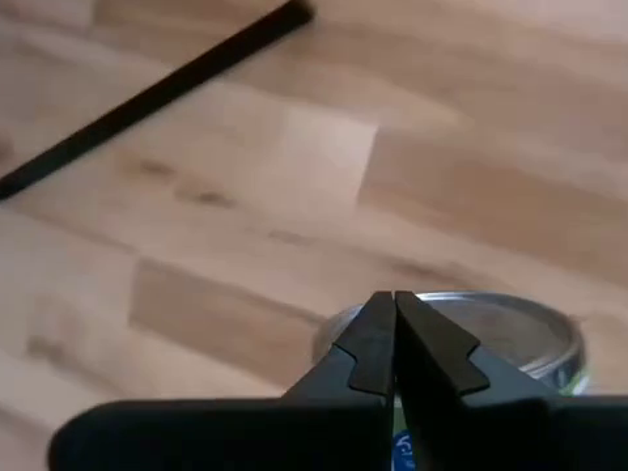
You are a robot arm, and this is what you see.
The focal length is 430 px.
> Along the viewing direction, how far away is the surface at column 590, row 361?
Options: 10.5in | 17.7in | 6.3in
6.3in
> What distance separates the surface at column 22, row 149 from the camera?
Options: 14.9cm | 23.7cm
23.7cm
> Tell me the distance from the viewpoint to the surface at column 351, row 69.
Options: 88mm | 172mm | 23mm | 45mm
172mm
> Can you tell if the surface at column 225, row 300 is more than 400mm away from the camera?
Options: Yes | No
No
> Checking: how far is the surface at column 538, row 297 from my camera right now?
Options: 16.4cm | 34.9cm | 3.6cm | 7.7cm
16.4cm
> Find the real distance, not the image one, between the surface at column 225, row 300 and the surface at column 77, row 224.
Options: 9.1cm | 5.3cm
9.1cm
